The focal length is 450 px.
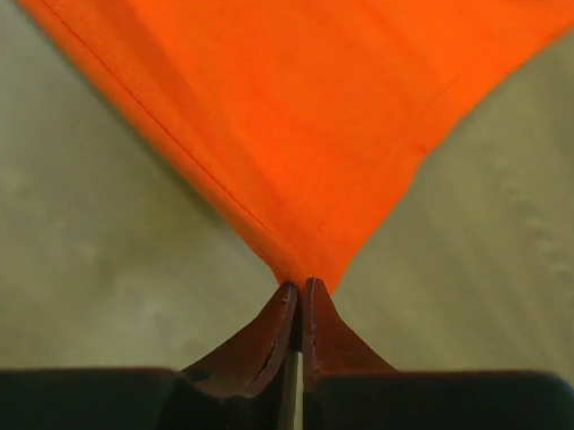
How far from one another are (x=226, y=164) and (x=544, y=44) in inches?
8.30

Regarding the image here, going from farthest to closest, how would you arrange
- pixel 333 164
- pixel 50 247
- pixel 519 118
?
pixel 519 118
pixel 333 164
pixel 50 247

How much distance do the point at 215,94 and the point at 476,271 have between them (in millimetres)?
197

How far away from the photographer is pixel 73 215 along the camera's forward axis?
0.224m

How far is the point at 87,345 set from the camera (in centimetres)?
23.6

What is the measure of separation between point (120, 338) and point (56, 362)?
0.032 m

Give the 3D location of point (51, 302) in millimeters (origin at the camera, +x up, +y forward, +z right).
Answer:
(-43, 228, -116)

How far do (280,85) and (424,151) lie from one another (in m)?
0.093

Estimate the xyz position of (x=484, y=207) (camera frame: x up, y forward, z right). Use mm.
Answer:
(5, 282, 127)

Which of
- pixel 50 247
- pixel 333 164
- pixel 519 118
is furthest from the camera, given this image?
pixel 519 118

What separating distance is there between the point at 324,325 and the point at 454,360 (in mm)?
234

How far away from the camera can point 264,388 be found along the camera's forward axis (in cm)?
6.3

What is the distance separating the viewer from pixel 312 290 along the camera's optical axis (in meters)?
0.130

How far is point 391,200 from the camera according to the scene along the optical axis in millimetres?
262

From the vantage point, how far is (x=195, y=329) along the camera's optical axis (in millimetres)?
248

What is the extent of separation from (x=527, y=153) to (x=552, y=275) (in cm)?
9.3

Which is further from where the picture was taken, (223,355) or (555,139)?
(555,139)

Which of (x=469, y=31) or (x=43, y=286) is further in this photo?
(x=469, y=31)

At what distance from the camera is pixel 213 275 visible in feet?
0.807

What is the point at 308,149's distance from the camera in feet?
0.804

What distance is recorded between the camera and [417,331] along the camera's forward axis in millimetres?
285

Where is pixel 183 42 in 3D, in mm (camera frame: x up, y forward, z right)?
(82, 222, -49)

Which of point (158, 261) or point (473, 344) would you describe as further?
point (473, 344)
